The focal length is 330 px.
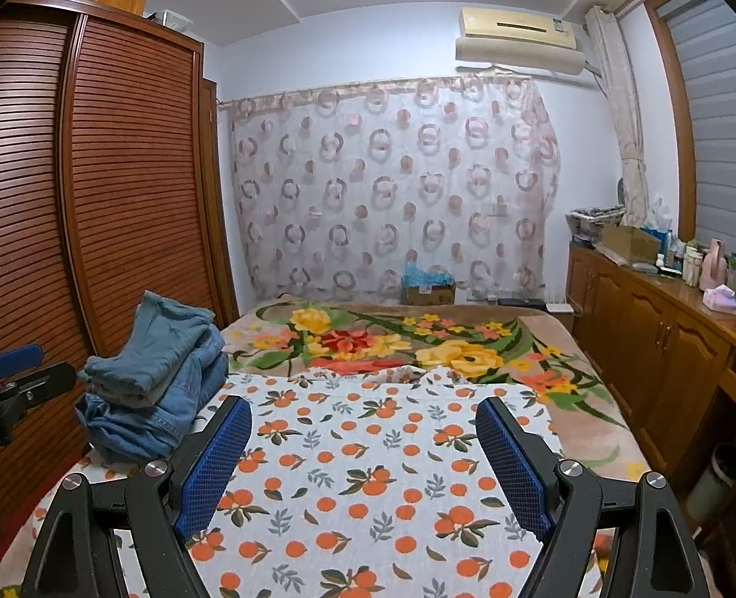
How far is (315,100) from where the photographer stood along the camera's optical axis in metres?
1.96

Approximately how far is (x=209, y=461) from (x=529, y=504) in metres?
0.10

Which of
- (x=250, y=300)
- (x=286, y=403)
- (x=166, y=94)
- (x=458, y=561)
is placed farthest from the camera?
(x=250, y=300)

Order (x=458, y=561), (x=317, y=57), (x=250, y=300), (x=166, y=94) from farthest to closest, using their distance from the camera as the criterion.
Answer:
(x=250, y=300) → (x=317, y=57) → (x=166, y=94) → (x=458, y=561)

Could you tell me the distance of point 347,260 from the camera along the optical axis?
7.364 feet

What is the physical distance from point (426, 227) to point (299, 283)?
0.95 metres

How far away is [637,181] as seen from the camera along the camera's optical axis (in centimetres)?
142.2

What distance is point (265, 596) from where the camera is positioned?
0.658ft

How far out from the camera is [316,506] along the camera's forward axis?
1.017 ft

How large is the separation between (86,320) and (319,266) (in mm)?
1690

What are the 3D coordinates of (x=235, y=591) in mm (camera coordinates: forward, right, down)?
(200, -120, 263)

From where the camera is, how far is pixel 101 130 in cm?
69.0

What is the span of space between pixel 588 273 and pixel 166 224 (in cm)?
218.5

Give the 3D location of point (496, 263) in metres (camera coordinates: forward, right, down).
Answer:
(2.062, 0.824, -0.231)

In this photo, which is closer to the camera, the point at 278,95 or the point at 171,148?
the point at 171,148

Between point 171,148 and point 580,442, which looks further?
point 171,148

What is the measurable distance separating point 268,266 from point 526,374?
189.5cm

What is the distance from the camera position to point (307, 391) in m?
0.53

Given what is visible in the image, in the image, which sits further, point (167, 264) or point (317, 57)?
point (317, 57)

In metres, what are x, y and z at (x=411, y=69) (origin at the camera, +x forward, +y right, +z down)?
(1.809, 0.283, -1.491)

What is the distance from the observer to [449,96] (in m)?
1.81

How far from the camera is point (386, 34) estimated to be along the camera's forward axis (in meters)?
1.75

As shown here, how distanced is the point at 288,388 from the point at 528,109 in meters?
2.15
